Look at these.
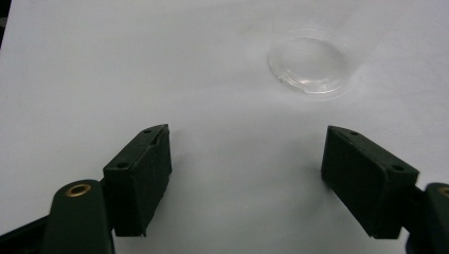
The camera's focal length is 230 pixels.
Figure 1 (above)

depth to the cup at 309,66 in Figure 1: 0.138 m
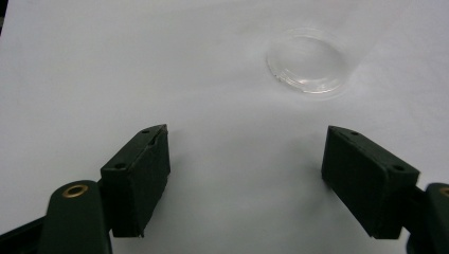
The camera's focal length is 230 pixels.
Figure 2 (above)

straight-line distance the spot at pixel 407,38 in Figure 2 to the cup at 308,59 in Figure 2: 0.071 m
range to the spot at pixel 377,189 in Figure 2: 0.063 m
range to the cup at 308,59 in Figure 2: 0.140 m
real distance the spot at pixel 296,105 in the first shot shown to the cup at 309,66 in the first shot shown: 0.031 m
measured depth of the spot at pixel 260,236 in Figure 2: 0.093 m
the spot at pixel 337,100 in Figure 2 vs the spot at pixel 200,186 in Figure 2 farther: the spot at pixel 337,100 in Figure 2
